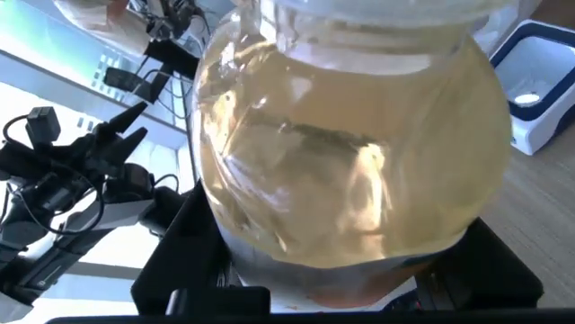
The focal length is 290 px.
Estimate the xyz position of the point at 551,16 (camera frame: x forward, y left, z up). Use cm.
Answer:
(38.5, -34.8, 19.0)

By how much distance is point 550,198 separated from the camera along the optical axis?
0.31 meters

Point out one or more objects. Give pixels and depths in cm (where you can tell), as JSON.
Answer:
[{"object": "scanner", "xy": [535, 85], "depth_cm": 30.8}, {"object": "bottle", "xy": [349, 143]}]

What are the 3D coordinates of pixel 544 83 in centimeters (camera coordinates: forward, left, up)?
(30.3, -26.7, 8.1)

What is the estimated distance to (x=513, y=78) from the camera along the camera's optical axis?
327 mm

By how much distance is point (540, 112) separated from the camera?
0.30m

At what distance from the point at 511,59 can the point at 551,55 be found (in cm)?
3.4

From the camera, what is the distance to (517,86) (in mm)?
321

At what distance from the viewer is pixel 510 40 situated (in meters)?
0.34

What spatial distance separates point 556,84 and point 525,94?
25 mm

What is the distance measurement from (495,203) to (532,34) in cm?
19.3

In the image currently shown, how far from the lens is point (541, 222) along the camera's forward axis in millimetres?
311

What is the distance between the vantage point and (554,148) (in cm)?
32.7

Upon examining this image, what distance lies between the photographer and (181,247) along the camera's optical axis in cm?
7.9

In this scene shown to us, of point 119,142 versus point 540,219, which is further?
point 119,142
